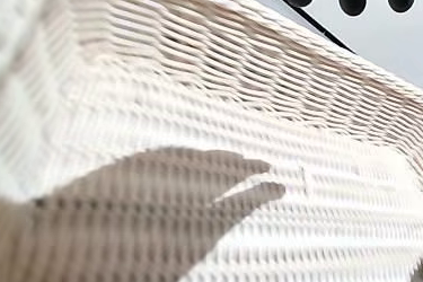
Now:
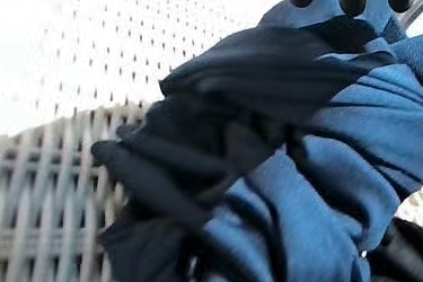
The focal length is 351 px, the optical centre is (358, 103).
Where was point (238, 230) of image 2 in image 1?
out of view
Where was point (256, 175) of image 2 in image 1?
out of view
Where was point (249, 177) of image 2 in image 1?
out of view
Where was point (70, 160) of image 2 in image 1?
out of view
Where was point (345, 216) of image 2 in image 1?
out of view
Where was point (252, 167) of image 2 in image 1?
out of view
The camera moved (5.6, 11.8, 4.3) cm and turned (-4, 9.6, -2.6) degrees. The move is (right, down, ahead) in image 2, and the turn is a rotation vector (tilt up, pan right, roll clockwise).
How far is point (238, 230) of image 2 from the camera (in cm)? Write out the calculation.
Match in image 1: out of view, so can't triangulate
Estimated depth ≈ 11.2 cm
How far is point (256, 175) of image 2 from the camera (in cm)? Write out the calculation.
Match in image 1: out of view, so can't triangulate
Estimated depth ≈ 12.3 cm
